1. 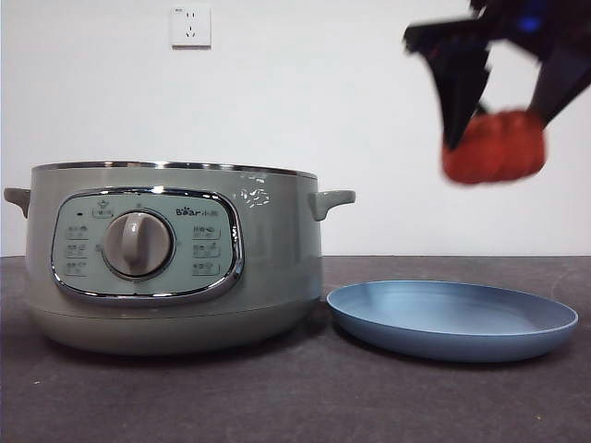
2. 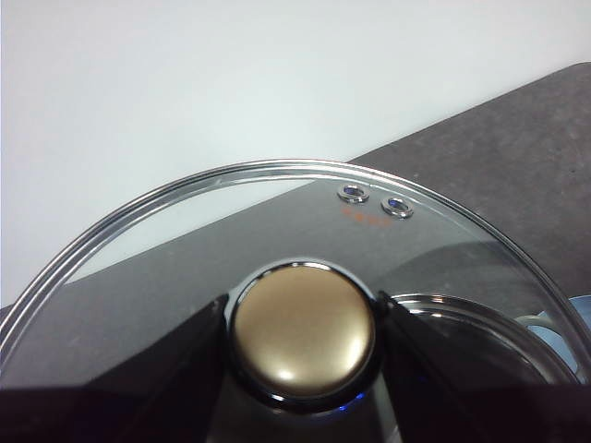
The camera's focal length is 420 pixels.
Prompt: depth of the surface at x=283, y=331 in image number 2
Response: 4.0 inches

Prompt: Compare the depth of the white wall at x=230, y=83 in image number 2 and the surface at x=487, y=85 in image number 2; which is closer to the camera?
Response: The white wall at x=230, y=83 in image number 2

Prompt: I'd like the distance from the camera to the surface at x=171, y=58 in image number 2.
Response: 25.7 inches

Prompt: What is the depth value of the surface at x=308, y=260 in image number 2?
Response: 4.8 inches

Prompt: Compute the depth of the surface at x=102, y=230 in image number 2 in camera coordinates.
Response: 7.0 inches

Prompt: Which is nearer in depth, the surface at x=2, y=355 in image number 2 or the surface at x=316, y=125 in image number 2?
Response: The surface at x=2, y=355 in image number 2

